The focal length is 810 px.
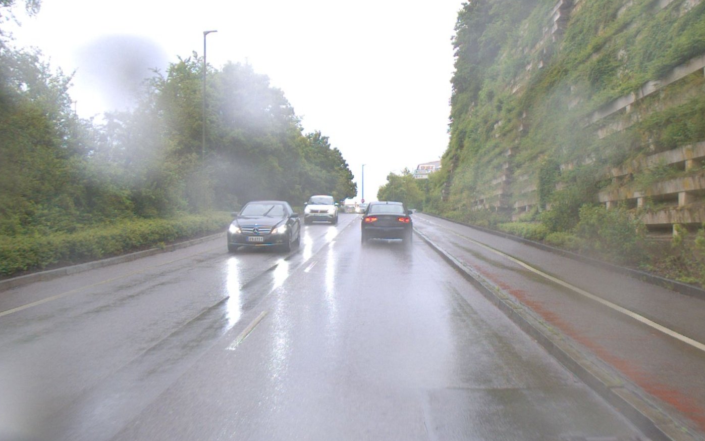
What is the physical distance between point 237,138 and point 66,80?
1652 cm

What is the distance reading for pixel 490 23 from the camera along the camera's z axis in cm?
5755

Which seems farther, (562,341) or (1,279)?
(1,279)

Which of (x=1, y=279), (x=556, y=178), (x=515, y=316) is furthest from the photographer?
(x=556, y=178)

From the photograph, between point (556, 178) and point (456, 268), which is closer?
point (456, 268)

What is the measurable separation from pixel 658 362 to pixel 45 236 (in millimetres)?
12666

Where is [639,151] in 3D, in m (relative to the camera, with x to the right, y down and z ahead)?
(6.56, -1.50, 18.31)

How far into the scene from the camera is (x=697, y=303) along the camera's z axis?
10.6 metres

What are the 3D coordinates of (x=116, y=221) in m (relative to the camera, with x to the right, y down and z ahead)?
(-6.39, 0.00, 22.43)

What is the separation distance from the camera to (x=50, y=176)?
19.1 m

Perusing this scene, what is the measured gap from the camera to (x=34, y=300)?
11.9 m

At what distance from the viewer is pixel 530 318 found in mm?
9592

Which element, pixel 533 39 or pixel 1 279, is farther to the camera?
pixel 533 39

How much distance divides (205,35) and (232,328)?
91.6 ft

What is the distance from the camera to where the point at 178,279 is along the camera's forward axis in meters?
14.8

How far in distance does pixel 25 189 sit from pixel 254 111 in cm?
2776

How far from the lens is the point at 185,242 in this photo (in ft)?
81.0

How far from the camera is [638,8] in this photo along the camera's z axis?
21.1 meters

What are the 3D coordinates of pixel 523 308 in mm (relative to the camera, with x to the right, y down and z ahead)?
(2187, 1079, 10407)

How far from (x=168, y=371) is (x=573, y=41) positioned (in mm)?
29411

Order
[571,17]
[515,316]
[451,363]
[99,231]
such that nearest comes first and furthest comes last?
[451,363] → [515,316] → [99,231] → [571,17]

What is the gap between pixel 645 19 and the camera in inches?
815

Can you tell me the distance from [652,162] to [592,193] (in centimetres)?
365
